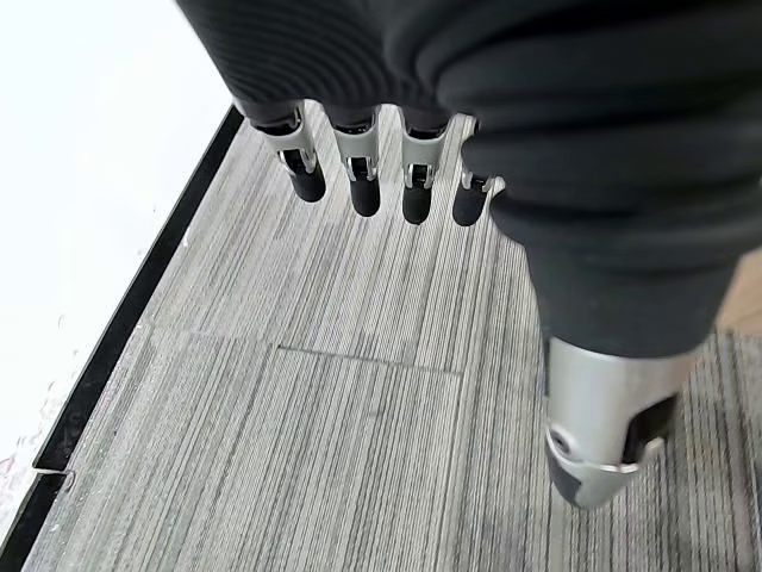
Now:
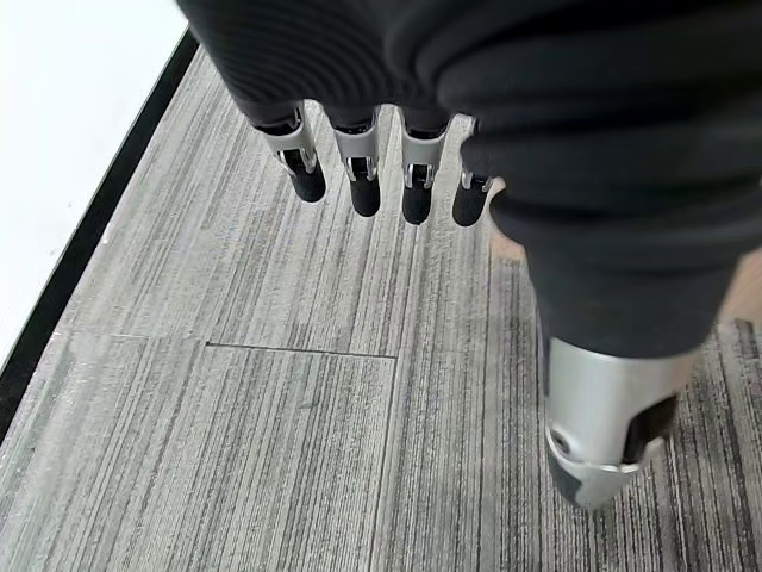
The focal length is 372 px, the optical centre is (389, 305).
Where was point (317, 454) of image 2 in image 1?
[382, 461]
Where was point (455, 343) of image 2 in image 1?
[523, 365]
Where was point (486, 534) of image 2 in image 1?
[554, 558]
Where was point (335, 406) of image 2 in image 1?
[400, 417]
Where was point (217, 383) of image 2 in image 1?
[287, 384]
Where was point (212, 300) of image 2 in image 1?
[284, 306]
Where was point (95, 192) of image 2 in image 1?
[179, 198]
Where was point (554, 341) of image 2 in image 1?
on the gripper
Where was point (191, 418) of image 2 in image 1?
[262, 416]
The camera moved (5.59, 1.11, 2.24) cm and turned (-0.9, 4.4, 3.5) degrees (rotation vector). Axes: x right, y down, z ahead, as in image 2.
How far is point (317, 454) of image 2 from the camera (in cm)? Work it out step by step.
In image 1: (382, 461)
Lens distortion: small
Corrected for the turn = (382, 461) rotated by (0.9, -4.4, -3.5) degrees = (363, 456)
Shift in x = 363 - 317 = 46 px
Pixels from centre = 363 - 389 = -26 px
Depth = (focal length × move right - pixels from centre × move ahead) / shift = (372 × 5.59 - (-26) × 2.24) / 46 = (2079.48 - (-58.24)) / 46 = 2137.72 / 46 = 46.5 cm
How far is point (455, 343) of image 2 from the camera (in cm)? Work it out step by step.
In image 1: (523, 365)
Lens distortion: small
Corrected for the turn = (523, 365) rotated by (0.9, -4.4, -3.5) degrees = (494, 350)
Shift in x = 494 - 455 = 39 px
Pixels from centre = 494 - 389 = 105 px
Depth = (focal length × move right - pixels from centre × move ahead) / shift = (372 × 5.59 - 105 × 2.24) / 39 = (2079.48 - 235.2) / 39 = 1844.28 / 39 = 47.3 cm
